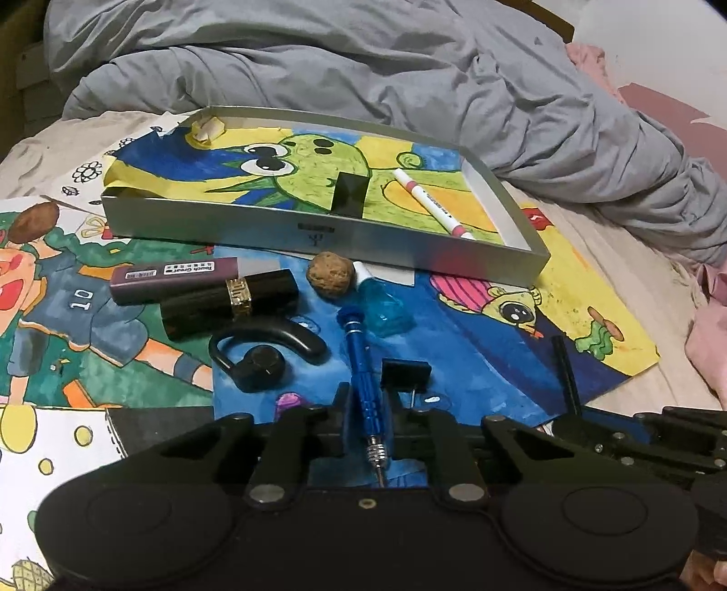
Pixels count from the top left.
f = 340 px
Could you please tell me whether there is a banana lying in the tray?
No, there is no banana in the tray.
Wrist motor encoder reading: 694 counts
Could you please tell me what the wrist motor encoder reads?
694 counts
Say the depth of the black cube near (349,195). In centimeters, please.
26.9 cm
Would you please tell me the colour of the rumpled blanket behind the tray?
The rumpled blanket is grey.
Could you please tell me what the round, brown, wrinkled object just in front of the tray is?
It looks like a walnut.
